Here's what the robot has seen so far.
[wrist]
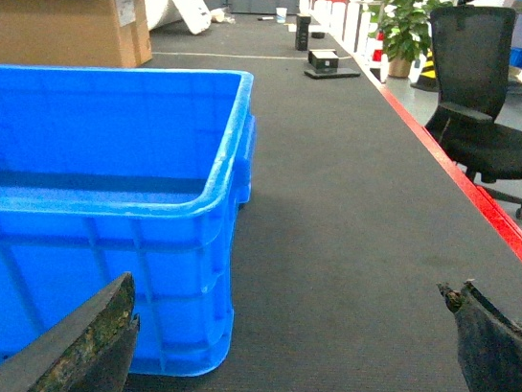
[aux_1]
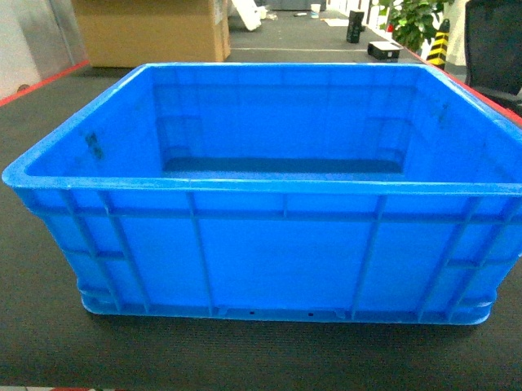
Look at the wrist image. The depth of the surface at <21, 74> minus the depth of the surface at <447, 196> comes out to -8.6 centimeters.
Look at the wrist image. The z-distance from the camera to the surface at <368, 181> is 61.6 centimeters.
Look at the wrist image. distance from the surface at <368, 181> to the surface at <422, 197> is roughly 8.3 centimeters
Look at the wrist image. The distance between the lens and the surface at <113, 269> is 24.5 centimeters.
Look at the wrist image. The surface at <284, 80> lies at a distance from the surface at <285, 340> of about 89.2 centimeters.
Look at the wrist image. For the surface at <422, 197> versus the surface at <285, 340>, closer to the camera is the surface at <285, 340>.
